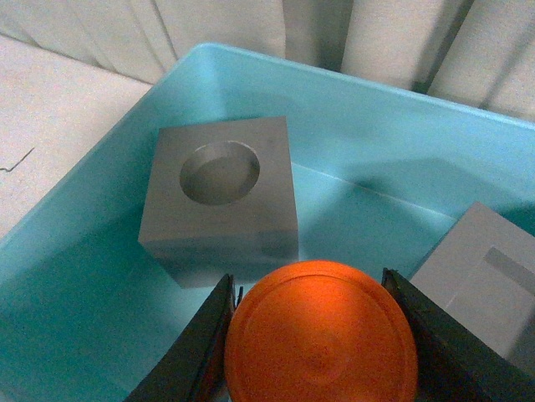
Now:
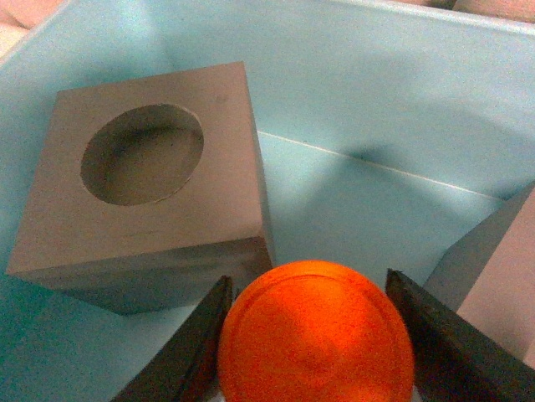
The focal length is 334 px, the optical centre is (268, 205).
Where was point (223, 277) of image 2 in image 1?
on the gripper
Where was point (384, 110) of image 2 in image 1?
[381, 153]
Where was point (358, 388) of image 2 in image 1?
moved
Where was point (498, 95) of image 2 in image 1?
[455, 150]
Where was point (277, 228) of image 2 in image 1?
[298, 233]
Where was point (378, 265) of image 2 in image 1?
[374, 265]
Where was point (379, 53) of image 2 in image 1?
[377, 116]
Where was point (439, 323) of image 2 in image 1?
on the gripper
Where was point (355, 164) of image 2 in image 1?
[358, 190]
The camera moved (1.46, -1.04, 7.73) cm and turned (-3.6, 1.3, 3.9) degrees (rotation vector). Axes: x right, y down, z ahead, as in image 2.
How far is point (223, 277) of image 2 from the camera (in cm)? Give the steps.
Same point in image 1: it moves with the camera, so can't triangulate
Depth ≈ 9.4 cm
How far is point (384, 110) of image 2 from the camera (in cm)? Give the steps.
Same point in image 1: (381, 153)
Lens distortion: small
With the camera's turn undone = (381, 153) rotated by (3.6, -1.3, -3.9) degrees = (369, 124)
Shift in x = 369 − 384 = -15 px
Pixels from centre = 369 − 268 = 101 px
Depth = (focal length × move right − pixels from centre × move ahead) ÷ shift = (334 × 1.46 − 101 × 7.73) ÷ (-15) = (487.64 − 780.73) ÷ (-15) = -293.09 ÷ (-15) = 19.5 cm
